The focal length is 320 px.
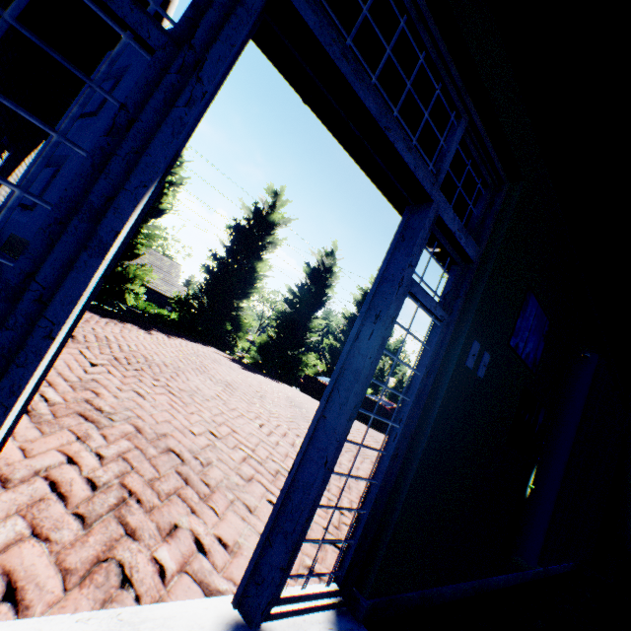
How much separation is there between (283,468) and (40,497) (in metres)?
2.43

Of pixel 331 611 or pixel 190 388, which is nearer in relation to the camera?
pixel 331 611

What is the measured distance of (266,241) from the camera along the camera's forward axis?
1908cm

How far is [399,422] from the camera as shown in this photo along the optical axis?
1935mm

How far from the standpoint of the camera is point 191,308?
17312 mm

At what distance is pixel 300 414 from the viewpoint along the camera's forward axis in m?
7.28

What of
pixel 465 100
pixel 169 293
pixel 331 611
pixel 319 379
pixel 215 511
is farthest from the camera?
pixel 169 293

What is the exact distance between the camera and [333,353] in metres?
23.7

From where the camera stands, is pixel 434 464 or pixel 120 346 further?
pixel 120 346

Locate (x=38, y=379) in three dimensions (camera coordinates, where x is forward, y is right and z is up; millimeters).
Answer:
(898, -787, -181)

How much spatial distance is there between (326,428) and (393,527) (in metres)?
0.81

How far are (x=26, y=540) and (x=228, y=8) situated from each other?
2262mm

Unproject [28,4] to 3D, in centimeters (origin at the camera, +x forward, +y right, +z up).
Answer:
(360, -328, 355)

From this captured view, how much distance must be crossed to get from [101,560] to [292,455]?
9.93 feet

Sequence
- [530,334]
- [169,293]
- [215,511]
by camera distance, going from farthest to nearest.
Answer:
[169,293] > [530,334] > [215,511]

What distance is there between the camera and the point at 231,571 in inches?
70.7

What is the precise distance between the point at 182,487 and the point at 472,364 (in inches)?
89.9

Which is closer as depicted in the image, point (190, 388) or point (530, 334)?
point (530, 334)

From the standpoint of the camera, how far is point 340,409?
1.53 m

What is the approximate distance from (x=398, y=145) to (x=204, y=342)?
51.4 feet

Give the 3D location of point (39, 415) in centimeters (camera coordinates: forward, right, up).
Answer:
(244, -213, -77)

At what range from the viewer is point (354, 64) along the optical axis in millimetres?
1303

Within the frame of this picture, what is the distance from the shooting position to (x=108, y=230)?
863mm
